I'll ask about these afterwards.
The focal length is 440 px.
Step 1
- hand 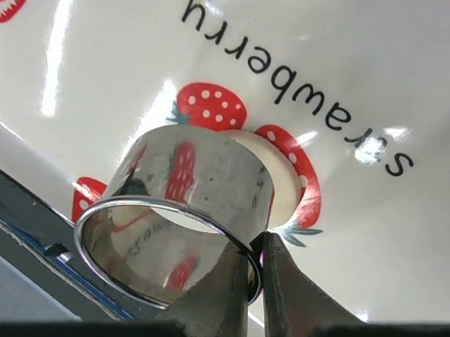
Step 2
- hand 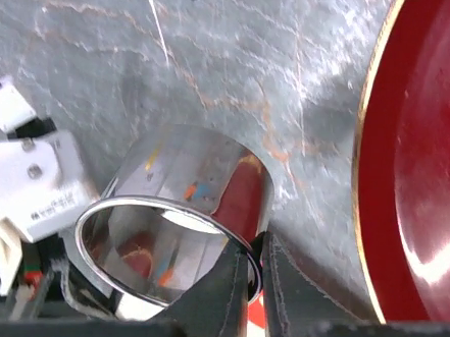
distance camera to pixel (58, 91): 302 millimetres.
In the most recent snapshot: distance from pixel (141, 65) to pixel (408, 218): 163 millimetres.
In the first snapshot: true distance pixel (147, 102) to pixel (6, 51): 86 millimetres.
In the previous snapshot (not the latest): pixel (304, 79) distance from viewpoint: 169 millimetres.
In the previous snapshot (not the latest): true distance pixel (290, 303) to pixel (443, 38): 104 millimetres.
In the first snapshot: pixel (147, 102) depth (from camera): 213 millimetres.
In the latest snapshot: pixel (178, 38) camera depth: 233 millimetres.
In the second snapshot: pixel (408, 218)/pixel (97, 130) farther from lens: Pixel (97, 130).
